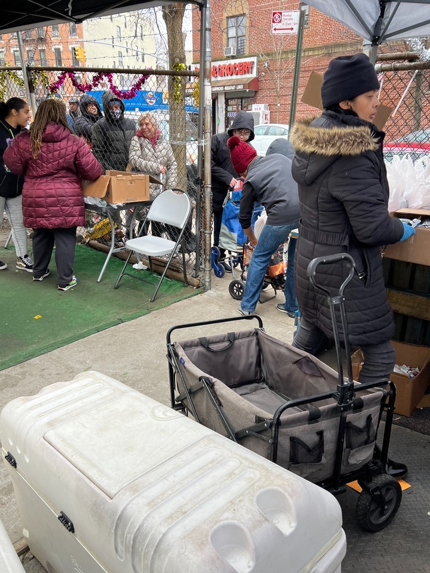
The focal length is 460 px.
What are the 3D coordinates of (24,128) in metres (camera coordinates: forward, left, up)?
(5.29, 2.18, 1.81)

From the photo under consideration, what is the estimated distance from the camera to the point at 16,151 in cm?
482

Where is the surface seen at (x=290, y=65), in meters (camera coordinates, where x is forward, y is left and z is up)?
(23.25, -3.77, 11.05)

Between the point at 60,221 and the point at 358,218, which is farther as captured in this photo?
the point at 60,221

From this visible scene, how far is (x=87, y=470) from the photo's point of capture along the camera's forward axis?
1.39m

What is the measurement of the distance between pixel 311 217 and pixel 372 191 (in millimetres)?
337

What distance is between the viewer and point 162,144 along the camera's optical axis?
5600 millimetres

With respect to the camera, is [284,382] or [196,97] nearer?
[284,382]

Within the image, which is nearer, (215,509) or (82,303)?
(215,509)

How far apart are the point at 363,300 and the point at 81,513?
5.24ft

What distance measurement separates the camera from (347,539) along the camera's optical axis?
2.13 m

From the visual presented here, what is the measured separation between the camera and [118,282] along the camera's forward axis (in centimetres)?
530

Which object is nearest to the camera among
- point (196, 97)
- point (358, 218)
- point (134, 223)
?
point (358, 218)

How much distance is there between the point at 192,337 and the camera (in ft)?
13.4

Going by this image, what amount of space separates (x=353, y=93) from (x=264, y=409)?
163 cm

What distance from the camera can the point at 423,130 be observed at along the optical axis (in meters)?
5.62

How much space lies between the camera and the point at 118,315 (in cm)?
461

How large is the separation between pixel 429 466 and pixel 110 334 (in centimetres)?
276

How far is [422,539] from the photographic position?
2.15 metres

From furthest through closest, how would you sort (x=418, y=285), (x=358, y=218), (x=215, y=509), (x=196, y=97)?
(x=196, y=97) → (x=418, y=285) → (x=358, y=218) → (x=215, y=509)

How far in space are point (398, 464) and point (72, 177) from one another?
162 inches

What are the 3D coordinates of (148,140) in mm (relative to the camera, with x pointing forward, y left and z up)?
(5665, 822, 1788)

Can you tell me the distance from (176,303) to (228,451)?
3510 mm
